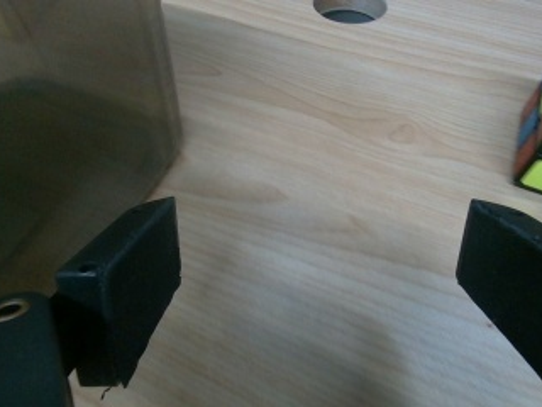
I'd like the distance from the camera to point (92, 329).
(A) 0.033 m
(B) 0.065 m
(B) 0.065 m
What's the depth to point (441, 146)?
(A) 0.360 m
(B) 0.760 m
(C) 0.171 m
(C) 0.171 m
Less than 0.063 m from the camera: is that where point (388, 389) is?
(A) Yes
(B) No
(B) No
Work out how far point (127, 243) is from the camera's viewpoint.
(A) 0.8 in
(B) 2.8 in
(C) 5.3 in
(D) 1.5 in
(B) 2.8 in
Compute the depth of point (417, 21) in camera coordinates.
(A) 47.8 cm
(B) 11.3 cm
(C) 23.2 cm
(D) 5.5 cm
(C) 23.2 cm
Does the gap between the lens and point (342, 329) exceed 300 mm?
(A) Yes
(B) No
(B) No
